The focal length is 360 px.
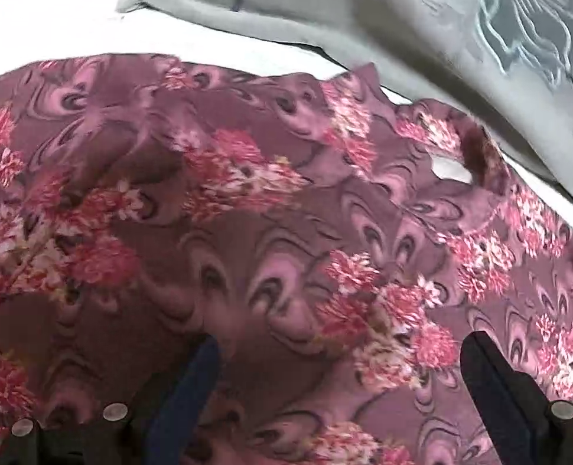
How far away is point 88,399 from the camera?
0.10m

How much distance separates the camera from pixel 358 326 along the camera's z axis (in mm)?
141

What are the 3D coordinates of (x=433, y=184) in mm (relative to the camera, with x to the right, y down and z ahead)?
(81, -27, 188)

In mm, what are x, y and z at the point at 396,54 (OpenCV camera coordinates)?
(75, -129, 230)

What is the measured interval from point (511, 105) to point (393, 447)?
24.0cm

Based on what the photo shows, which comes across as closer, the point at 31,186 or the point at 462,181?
the point at 31,186

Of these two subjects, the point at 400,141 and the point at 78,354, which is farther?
the point at 400,141

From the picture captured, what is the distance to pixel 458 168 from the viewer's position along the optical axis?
0.21 m

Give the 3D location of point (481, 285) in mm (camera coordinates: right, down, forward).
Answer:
(105, 29, 175)

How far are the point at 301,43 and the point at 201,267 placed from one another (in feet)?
0.63

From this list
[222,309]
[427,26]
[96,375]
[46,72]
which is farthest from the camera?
[427,26]

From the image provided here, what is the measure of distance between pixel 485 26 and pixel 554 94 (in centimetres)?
8.0

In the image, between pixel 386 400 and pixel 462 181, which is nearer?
pixel 386 400

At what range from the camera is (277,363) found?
4.95 inches

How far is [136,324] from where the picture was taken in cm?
11.7

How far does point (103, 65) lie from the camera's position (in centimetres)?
15.7

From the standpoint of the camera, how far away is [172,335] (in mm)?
119

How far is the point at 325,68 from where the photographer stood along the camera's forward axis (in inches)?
9.52

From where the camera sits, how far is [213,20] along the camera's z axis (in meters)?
0.23

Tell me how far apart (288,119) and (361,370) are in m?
0.12

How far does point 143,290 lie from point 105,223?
3.0cm

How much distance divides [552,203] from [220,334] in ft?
0.98

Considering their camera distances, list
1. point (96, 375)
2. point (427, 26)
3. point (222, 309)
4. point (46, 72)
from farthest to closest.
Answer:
point (427, 26) > point (46, 72) > point (222, 309) > point (96, 375)
